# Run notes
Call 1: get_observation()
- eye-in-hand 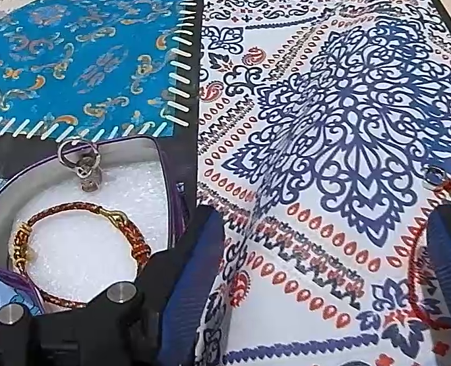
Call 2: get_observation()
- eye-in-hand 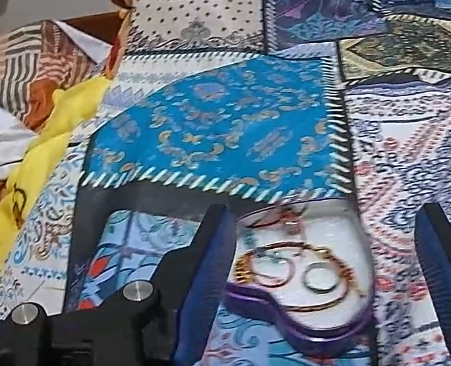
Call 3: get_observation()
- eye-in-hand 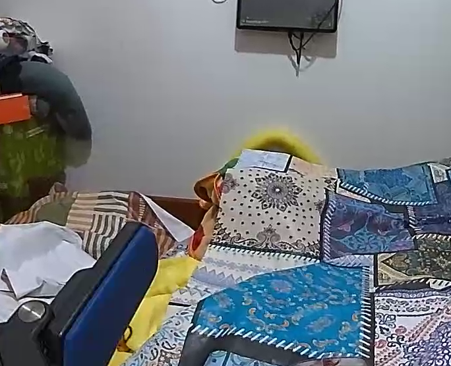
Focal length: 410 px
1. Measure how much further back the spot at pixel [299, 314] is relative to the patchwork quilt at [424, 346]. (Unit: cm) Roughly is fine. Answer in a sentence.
Depth difference is 10 cm.
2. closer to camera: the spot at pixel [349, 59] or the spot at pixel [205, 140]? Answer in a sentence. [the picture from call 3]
The spot at pixel [349, 59] is in front.
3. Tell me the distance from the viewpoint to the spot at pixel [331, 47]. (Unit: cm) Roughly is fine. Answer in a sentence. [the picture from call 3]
I'd estimate 153 cm.
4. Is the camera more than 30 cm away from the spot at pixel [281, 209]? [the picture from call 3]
yes
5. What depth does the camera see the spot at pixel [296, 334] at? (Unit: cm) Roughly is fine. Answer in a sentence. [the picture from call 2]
Its depth is about 21 cm.
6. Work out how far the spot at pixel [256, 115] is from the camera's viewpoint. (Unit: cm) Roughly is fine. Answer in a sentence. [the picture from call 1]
Its depth is about 23 cm.
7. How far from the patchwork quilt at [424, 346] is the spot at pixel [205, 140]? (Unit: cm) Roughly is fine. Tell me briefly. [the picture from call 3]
144 cm
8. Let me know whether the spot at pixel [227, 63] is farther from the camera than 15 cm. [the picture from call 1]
yes
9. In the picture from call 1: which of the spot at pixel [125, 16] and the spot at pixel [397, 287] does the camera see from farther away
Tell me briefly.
Probably the spot at pixel [125, 16].
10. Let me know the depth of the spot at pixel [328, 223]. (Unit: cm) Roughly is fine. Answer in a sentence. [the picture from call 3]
The camera is 84 cm from the spot at pixel [328, 223].
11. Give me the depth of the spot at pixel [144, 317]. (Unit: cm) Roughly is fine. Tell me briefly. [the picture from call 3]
Somewhere near 59 cm.
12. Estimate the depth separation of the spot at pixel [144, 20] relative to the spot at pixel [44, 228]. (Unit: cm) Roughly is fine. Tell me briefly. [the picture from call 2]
by 28 cm
